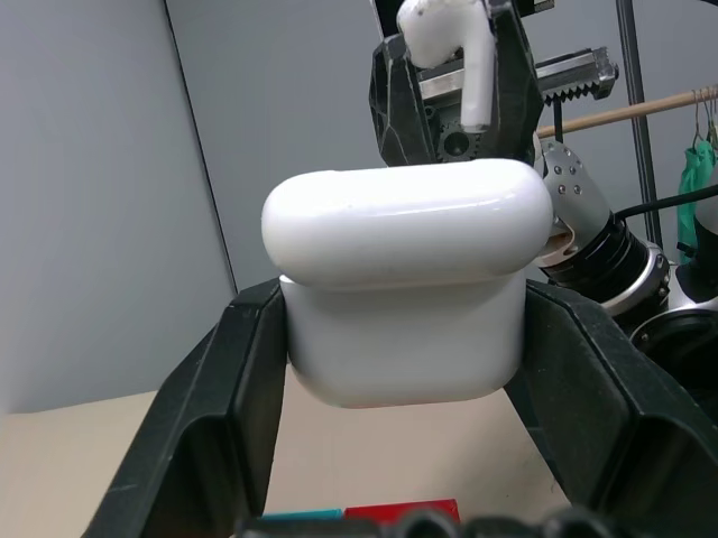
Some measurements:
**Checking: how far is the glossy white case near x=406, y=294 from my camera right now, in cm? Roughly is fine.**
8 cm.

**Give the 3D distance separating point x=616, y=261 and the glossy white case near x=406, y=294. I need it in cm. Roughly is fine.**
24 cm.

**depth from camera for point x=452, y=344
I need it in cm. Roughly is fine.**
9 cm.

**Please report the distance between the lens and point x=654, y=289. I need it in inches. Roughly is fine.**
11 in.

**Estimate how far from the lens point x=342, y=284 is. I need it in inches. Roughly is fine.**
3 in.

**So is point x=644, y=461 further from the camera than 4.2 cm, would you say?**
Yes.

